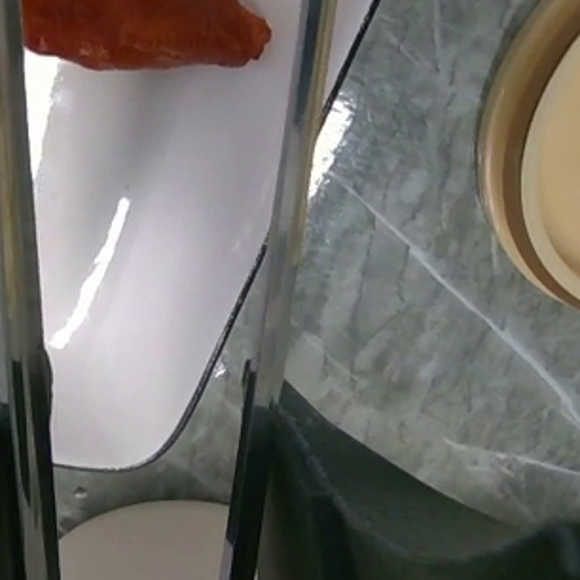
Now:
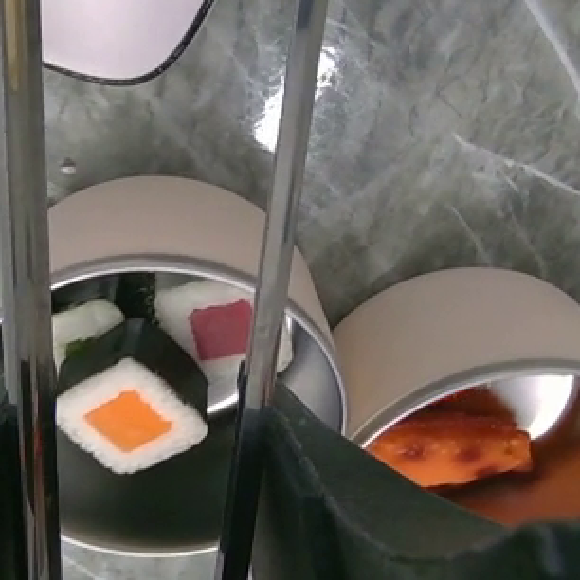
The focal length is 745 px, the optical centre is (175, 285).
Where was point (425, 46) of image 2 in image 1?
[406, 375]
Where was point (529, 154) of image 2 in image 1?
[520, 447]
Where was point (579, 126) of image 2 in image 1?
[565, 421]
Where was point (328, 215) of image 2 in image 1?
hidden
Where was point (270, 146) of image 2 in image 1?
hidden
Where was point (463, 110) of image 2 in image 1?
[450, 420]
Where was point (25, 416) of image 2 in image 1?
on the gripper
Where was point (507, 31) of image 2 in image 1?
[483, 357]
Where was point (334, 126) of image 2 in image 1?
hidden
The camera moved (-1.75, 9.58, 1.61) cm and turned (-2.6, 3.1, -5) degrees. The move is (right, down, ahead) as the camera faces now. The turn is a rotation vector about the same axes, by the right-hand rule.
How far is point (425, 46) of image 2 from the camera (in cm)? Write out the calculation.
In image 1: (406, 375)
Lens distortion: small
Corrected for the turn = (406, 375) rotated by (2.6, -3.1, 5) degrees = (354, 357)
Disparity in y = 357 - 46 = 311 px
Pixels from centre = 357 - 285 = 72 px
Depth = (focal length × move down - pixels from centre × move ahead) / disparity = (745 × 9.58 - 72 × 1.61) / 311 = (7137.1 - 115.92) / 311 = 7021.18 / 311 = 22.6 cm
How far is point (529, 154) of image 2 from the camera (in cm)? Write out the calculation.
In image 1: (520, 447)
Lens distortion: small
Corrected for the turn = (520, 447) rotated by (2.6, -3.1, 5) degrees = (456, 435)
Disparity in y = 435 - 154 = 281 px
Pixels from centre = 435 - 285 = 150 px
Depth = (focal length × move down - pixels from centre × move ahead) / disparity = (745 × 9.58 - 150 × 1.61) / 281 = (7137.1 - 241.5) / 281 = 6895.6 / 281 = 24.5 cm
